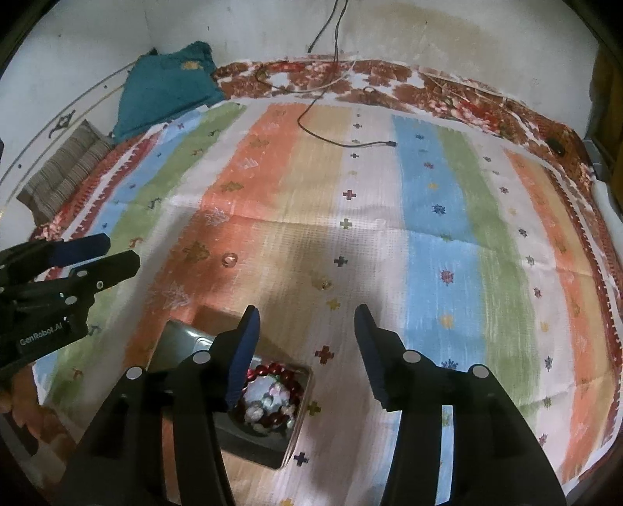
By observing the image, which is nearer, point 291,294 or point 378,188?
point 291,294

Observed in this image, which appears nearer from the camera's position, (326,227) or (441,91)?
(326,227)

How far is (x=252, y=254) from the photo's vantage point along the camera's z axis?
29.8cm

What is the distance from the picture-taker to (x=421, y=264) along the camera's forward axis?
0.905 ft

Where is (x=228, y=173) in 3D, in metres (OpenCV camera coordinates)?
(-0.145, -0.143, 0.387)

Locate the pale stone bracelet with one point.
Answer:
[269, 403]

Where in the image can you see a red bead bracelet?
(278, 370)

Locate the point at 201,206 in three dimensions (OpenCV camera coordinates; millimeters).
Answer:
(-172, -75, 344)

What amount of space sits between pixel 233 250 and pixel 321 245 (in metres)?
0.113

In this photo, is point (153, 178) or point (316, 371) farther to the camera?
point (153, 178)

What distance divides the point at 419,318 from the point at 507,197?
1.129ft

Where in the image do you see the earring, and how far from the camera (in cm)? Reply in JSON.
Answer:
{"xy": [325, 285], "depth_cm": 27.1}

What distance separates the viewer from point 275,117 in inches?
19.38

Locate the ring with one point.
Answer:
(230, 260)

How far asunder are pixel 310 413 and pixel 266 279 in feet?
0.522

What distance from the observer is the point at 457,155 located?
1.366 ft

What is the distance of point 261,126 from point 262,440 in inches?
21.85

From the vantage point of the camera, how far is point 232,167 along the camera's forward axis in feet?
1.301

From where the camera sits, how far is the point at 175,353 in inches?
7.62

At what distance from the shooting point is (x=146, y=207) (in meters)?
0.354

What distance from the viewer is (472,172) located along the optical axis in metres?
0.385
